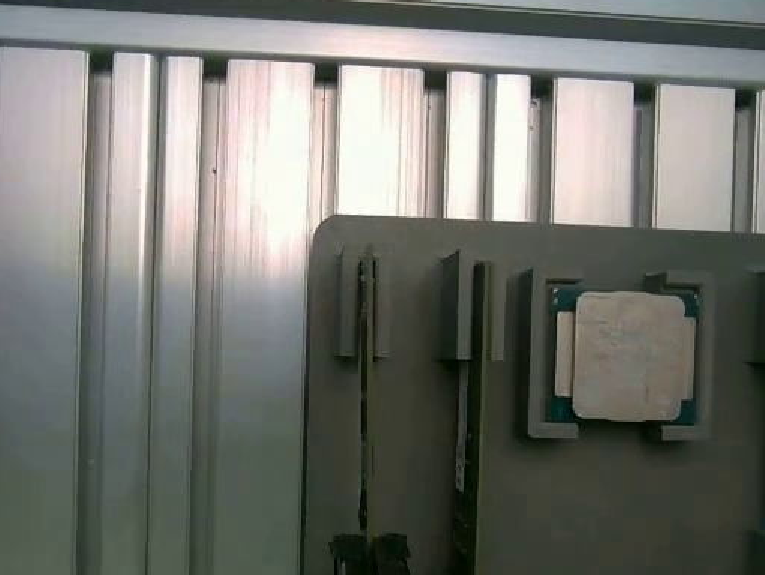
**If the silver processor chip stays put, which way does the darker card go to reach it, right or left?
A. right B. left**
A.

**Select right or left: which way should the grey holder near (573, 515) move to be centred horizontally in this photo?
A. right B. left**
B.

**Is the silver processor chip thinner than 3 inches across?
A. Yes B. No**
A.

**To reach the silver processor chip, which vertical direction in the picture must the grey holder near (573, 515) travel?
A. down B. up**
B.

